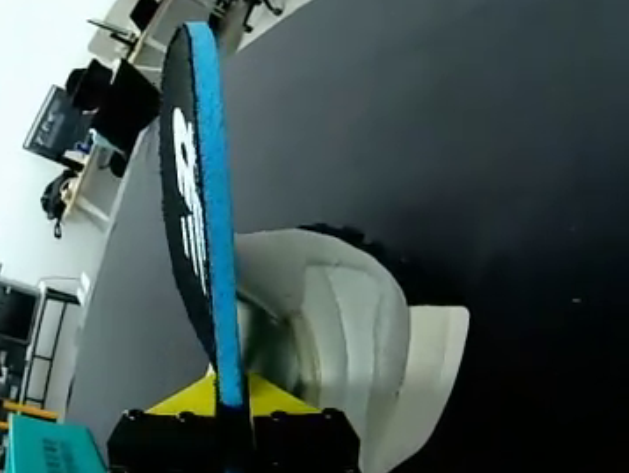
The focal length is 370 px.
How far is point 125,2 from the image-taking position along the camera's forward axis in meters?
2.755

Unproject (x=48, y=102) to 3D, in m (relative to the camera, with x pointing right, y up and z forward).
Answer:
(-2.062, 1.096, 2.257)

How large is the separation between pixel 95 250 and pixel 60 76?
61.46 inches

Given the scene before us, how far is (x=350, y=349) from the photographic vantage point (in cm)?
12.9

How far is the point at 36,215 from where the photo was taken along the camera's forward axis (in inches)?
89.60

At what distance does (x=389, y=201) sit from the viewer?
23.1cm

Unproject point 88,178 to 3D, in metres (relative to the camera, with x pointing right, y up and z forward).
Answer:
(-1.485, 0.395, 2.121)

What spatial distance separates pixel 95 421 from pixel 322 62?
1.979ft

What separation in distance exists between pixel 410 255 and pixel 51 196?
2.891m

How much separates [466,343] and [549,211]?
75mm

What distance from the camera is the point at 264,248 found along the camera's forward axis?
0.132m

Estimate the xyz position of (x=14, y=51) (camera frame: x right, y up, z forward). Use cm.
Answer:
(-241.3, 160.5, 206.7)

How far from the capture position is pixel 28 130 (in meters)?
2.215

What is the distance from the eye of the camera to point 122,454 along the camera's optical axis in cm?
6.6

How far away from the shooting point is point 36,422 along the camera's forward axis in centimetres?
41.6

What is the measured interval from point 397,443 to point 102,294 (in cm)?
66.8

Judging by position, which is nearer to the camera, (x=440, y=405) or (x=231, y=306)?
(x=231, y=306)

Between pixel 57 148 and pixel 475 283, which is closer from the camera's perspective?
pixel 475 283

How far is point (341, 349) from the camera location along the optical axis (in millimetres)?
128

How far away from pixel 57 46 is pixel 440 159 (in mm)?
3479

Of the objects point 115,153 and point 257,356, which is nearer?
point 257,356

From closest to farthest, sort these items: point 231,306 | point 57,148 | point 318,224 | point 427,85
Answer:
point 231,306, point 427,85, point 318,224, point 57,148

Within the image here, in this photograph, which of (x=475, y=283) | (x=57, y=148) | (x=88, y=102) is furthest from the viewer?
(x=57, y=148)
